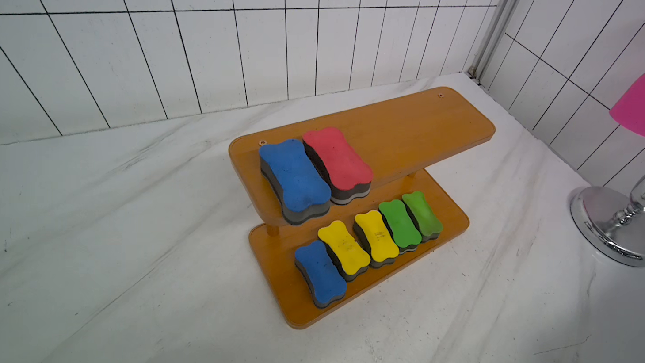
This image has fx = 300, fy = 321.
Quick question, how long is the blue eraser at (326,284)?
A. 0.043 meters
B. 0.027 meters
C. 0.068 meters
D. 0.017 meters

C.

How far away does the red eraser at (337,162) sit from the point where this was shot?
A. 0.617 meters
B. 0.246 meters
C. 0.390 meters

B.

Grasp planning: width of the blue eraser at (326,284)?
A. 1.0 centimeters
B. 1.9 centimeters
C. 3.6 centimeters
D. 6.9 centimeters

C.

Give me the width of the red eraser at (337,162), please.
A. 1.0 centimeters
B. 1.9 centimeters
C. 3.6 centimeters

C.

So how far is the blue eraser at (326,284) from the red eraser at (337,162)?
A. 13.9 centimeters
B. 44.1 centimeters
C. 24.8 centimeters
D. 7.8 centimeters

A.

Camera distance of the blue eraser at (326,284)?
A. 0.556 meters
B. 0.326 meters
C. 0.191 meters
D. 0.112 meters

B.

